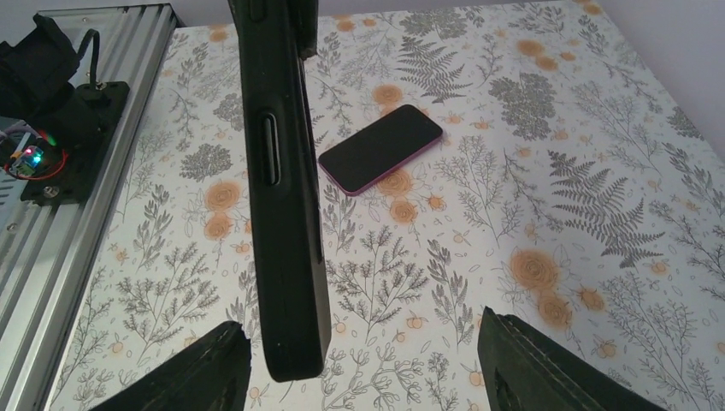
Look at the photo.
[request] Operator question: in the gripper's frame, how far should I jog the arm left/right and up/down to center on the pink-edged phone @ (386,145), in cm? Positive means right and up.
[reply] [+1.4, -4.8]
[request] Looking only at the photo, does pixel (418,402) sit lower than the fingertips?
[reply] yes
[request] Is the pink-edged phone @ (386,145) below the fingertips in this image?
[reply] no
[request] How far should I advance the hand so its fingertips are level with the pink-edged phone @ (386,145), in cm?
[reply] 35.9
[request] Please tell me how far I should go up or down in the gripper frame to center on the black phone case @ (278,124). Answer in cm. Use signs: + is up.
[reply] +5.3
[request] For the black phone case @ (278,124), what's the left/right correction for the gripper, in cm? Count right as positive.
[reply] -2.2
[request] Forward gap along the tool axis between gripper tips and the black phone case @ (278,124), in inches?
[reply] 0.5
